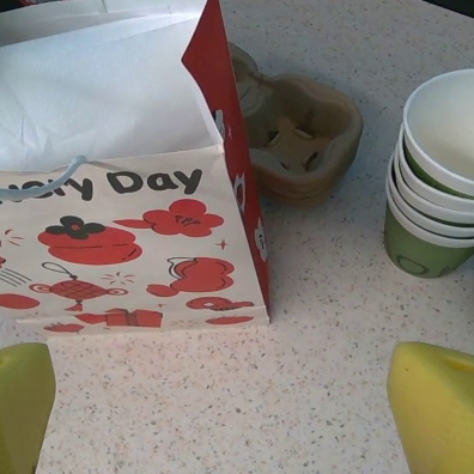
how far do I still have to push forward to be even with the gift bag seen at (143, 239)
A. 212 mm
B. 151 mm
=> B
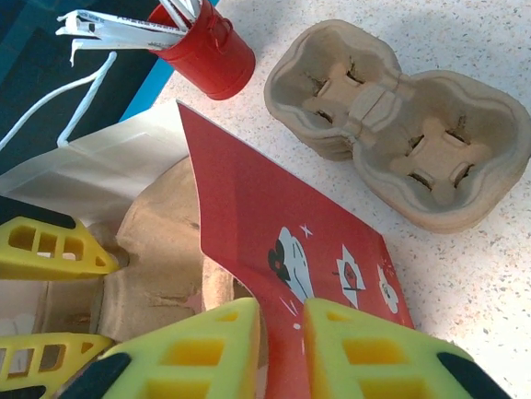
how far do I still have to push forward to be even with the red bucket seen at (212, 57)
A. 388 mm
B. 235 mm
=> A
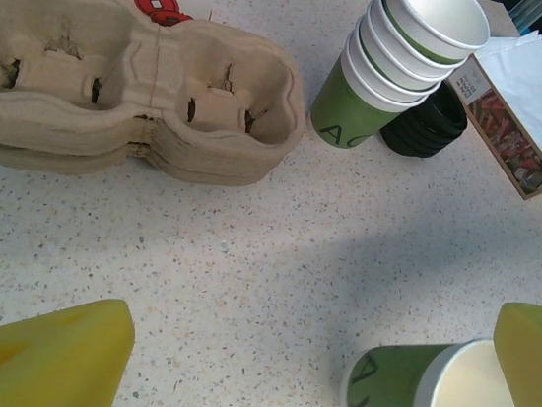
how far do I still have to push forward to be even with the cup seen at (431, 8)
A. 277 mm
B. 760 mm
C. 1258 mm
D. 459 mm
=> A
